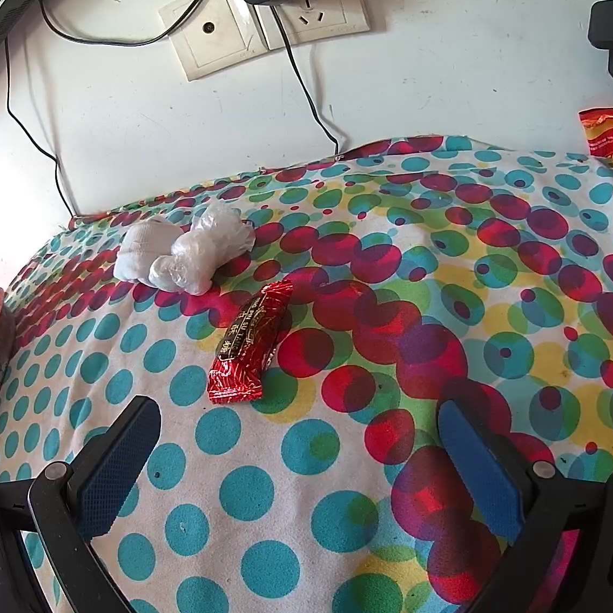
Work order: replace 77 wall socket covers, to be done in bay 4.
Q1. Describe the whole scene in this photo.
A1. A gripper with two dark jaws reaches over a surface covered by a white cloth with colourful dots. A small packet in a shiny red wrapper and a crumpled white plastic bundle lie on the cloth. Behind them is a pale wall with outlets and black cables, and part of another red packet shows at the right edge.

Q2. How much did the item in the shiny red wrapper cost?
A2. The photo doesn't show its price, so I can't tell.

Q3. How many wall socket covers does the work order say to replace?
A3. 77 covers

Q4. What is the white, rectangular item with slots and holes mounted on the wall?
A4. An electrical outlet

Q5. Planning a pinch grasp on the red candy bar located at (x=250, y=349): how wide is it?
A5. I'd say 0.025 m.

